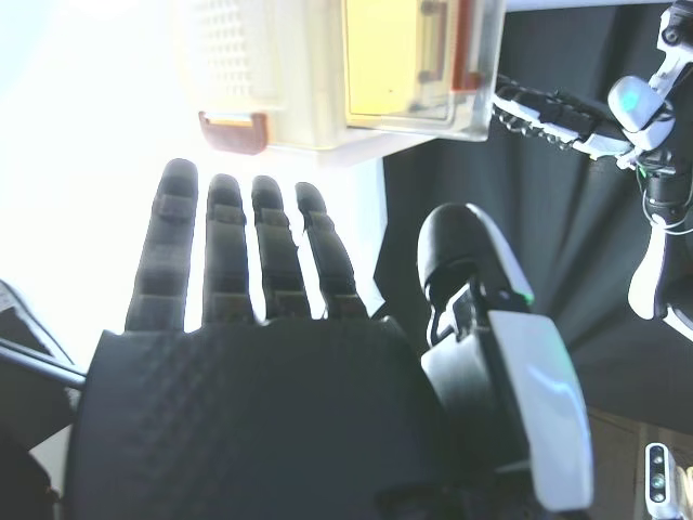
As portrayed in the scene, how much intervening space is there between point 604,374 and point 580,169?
537 mm

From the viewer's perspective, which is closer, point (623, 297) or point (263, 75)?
point (263, 75)

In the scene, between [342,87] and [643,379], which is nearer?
[342,87]

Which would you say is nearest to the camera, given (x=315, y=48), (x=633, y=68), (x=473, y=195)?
(x=315, y=48)

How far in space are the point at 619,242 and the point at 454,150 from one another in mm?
423

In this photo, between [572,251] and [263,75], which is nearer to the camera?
[263,75]

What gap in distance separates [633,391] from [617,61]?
2.554 feet

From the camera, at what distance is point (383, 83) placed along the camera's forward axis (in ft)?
0.659

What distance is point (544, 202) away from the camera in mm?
778

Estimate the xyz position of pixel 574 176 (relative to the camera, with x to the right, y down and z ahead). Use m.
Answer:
(0.489, -0.224, 0.727)

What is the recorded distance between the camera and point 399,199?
3.129ft

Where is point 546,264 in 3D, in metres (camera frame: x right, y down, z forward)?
(0.485, -0.035, 0.834)

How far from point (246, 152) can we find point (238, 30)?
7.7cm

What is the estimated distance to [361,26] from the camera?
0.198 metres

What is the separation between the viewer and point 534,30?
2.192ft

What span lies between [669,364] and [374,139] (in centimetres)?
97.1

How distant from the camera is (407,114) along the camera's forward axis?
19.9cm

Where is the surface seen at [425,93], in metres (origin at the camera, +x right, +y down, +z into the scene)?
(0.042, -0.102, 0.187)

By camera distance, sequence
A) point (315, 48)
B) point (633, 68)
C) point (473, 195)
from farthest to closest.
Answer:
point (473, 195) → point (633, 68) → point (315, 48)

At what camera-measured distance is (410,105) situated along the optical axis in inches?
7.71

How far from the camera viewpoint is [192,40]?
0.785 feet

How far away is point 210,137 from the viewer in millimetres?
272

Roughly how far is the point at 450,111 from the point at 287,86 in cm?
10.3
